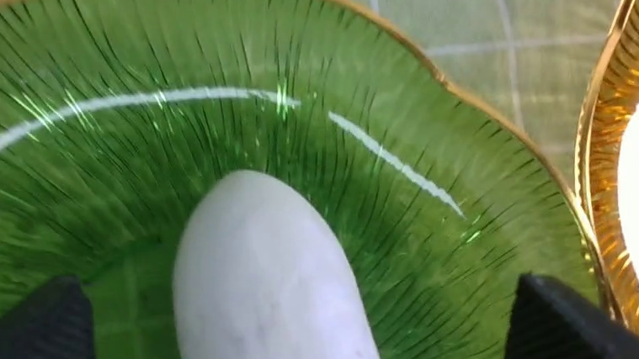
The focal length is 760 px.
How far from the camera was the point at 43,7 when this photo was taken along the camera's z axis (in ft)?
0.658

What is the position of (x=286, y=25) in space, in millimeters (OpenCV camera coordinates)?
(-9, -44, 217)

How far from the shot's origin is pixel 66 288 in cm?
10.7

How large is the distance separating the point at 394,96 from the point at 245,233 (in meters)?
0.062

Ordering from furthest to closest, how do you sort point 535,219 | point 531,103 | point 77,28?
point 531,103 > point 535,219 > point 77,28

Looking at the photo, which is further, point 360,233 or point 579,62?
point 579,62

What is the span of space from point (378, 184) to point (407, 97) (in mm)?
33

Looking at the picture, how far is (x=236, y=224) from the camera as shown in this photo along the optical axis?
0.207 m

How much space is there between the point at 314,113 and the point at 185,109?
3.9 cm

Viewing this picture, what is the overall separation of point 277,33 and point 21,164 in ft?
0.277

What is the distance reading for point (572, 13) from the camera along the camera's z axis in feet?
0.939

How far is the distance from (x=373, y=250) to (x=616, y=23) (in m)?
0.108

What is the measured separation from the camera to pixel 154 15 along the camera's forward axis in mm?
208

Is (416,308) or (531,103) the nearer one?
(416,308)

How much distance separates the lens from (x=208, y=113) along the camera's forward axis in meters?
0.229

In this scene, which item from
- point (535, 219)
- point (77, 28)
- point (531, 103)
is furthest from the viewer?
point (531, 103)

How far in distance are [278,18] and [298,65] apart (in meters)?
0.015

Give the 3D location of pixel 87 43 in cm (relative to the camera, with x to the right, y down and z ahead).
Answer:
(-6.4, -3.8, 20.6)

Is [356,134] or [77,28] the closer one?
[77,28]

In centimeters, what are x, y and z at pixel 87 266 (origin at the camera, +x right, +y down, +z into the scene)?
(-7.2, 2.7, 23.5)

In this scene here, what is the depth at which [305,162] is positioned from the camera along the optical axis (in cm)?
24.4

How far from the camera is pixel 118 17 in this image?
0.205m

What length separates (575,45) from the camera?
28.5 cm
